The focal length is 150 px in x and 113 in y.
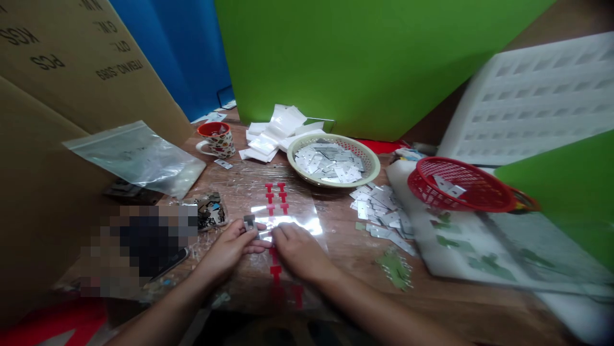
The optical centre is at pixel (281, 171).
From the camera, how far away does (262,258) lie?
29.6 cm

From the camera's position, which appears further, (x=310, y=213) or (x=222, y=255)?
(x=310, y=213)

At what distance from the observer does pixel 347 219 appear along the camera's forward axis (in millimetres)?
359

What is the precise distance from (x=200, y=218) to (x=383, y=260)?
0.39 metres

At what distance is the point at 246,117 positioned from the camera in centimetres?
54.2

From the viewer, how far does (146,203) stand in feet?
1.11

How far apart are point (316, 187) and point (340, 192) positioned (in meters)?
0.07

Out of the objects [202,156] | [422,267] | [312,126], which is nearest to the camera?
[422,267]

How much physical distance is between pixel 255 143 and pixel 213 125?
0.431ft

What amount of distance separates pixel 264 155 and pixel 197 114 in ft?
1.30

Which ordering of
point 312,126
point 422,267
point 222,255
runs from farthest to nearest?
point 312,126
point 422,267
point 222,255

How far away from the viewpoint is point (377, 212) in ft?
1.21

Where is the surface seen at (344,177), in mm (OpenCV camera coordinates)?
(156, 20, 377)

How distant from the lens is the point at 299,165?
39.6 centimetres

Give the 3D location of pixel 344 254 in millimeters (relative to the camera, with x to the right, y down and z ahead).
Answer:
(129, 225, 309)

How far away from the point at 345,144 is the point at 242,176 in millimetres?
329

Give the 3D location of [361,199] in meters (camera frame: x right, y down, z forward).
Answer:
(0.208, 0.097, 0.395)

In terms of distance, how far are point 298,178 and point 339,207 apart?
14.6 centimetres

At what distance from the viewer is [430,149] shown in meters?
0.53

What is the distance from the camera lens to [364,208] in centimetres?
37.8

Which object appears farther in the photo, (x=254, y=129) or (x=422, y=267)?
(x=254, y=129)

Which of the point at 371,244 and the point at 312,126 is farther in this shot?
the point at 312,126

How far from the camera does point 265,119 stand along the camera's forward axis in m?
0.56
